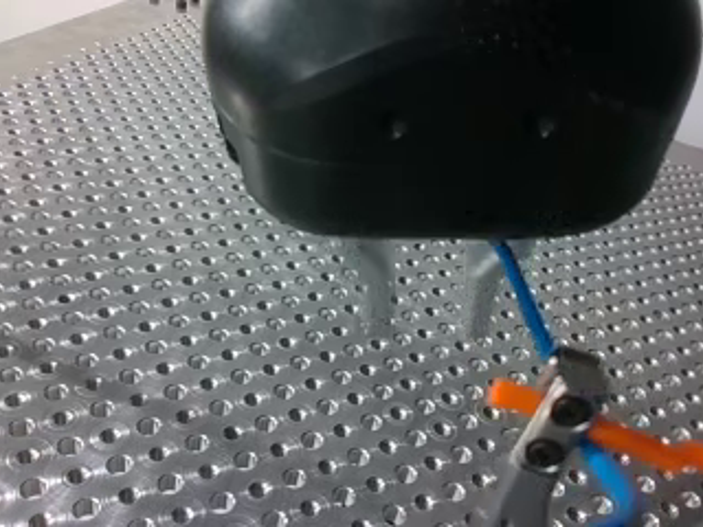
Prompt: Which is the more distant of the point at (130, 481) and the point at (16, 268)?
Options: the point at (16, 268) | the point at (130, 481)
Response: the point at (16, 268)

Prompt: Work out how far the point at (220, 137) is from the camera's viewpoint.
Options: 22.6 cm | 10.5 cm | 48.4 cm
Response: 48.4 cm

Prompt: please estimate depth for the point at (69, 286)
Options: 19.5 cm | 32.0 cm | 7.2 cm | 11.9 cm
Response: 32.0 cm

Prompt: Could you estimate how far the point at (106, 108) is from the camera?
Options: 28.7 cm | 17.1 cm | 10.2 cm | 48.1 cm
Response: 48.1 cm

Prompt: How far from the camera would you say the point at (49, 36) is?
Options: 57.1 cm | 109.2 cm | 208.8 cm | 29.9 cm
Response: 57.1 cm

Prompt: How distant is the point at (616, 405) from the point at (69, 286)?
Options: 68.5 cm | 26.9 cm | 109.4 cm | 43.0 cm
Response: 26.9 cm

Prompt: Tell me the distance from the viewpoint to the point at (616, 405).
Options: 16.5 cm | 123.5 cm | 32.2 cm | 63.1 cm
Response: 32.2 cm

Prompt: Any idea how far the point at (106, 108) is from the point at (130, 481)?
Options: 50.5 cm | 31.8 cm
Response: 31.8 cm

